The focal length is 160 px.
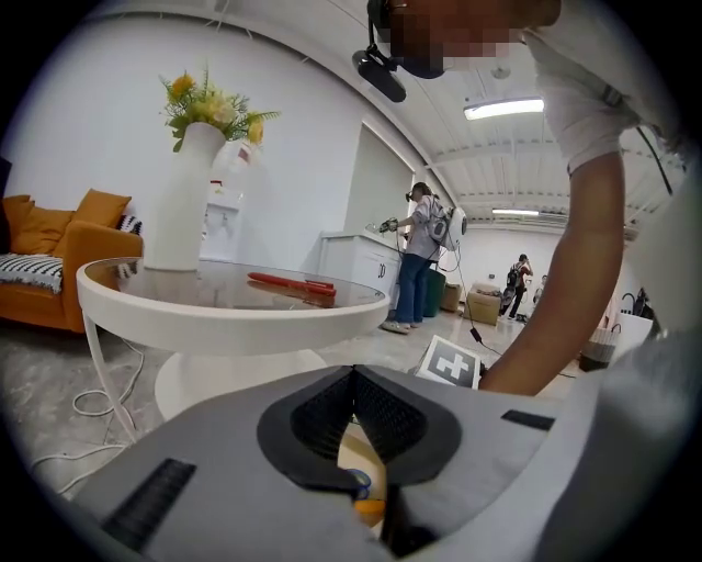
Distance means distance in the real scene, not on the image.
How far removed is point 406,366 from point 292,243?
1276 mm

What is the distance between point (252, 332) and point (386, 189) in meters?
2.656

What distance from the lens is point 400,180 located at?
98.41 inches

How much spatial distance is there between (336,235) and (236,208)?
0.804 meters

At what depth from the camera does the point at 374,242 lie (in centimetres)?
134.6

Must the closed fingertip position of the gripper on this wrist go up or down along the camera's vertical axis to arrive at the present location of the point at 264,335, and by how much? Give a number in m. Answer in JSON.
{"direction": "up", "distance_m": 0.019}

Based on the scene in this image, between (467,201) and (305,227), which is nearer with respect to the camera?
(305,227)

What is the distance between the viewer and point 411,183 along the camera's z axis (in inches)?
108.97

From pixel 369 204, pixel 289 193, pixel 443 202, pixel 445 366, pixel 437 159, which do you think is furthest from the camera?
pixel 443 202

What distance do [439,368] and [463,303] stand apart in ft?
17.135

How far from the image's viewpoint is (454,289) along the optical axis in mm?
2861

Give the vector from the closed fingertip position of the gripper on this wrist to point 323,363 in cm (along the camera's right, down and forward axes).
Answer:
(-9.2, 19.6, 34.7)

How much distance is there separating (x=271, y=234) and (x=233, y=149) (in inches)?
26.58

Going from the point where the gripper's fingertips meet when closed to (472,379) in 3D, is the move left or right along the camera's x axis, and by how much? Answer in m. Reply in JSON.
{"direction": "right", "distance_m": 0.115}

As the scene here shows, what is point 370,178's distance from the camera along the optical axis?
2012 mm

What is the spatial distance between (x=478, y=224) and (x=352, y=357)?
18.458 feet

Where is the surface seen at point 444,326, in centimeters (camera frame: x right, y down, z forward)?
(116.6, 58.1, 186.7)

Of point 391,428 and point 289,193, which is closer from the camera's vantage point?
point 391,428

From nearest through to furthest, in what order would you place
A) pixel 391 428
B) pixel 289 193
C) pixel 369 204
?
1. pixel 391 428
2. pixel 289 193
3. pixel 369 204

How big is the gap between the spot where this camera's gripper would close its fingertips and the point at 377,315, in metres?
0.077

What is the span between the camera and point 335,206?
1.620 m

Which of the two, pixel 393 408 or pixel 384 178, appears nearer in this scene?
pixel 393 408

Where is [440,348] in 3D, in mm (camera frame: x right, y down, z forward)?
(99, 76, 164)

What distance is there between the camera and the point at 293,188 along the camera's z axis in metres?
1.296

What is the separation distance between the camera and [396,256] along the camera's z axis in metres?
1.607

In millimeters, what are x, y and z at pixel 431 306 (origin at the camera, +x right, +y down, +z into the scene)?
(1153, 383, 2224)

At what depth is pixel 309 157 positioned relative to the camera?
1.337 m
